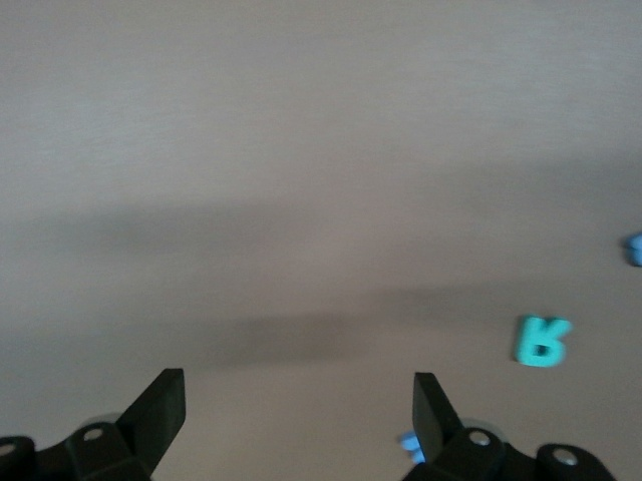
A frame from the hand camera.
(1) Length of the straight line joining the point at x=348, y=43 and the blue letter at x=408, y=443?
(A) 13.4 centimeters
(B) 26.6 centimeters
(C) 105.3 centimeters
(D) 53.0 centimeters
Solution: B
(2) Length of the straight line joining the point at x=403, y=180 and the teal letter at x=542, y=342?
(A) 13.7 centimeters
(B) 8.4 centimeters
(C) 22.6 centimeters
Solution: A
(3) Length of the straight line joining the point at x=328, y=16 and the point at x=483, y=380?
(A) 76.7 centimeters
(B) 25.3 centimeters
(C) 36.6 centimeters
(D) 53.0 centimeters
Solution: B
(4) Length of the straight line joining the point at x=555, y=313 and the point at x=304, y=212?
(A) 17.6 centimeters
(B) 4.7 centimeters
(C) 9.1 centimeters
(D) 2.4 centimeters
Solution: A
